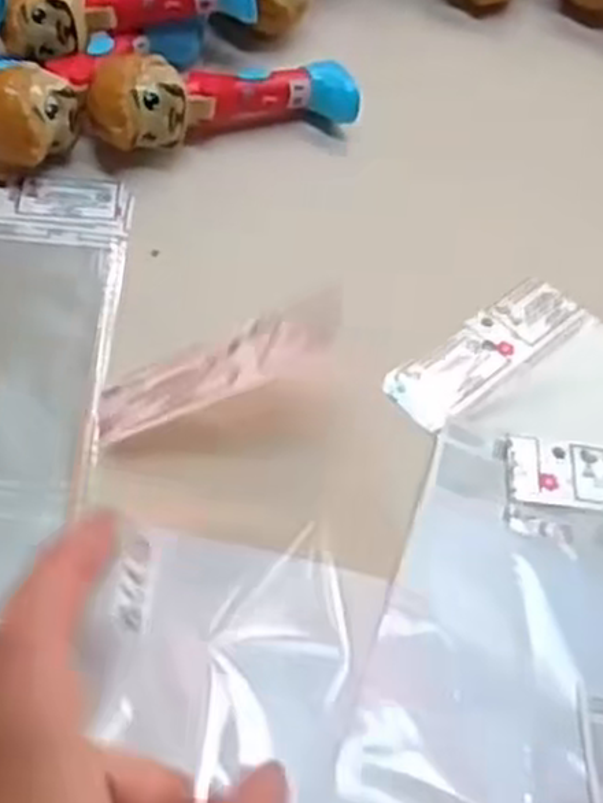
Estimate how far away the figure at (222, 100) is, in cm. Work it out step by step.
Edge pixels: (83, 102), (360, 102)
Actual span ≈ 13.0 cm
Span in the image = 360 - 83 = 277 px
Focal length ≈ 1050 px
Distance from the camera = focal length * actual span / span in the image = 1050 * 13.0 / 277 = 49.3 cm
